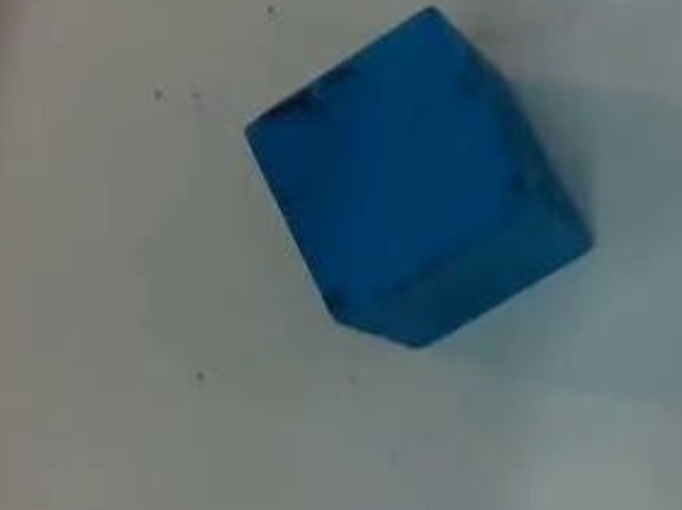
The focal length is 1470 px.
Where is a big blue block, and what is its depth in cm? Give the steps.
Pixel: (424, 201)
Edges: (343, 64), (483, 310)
Size in pixels = √((483 - 343)² + (310 - 64)²) = 283 px
True size ≈ 6.3 cm
Distance = focal length × true size / size in pixels = 1470 × 6.3 / 283 = 32.7 cm
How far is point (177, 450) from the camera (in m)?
0.368
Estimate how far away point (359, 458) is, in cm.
35.2
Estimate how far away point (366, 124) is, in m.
0.305
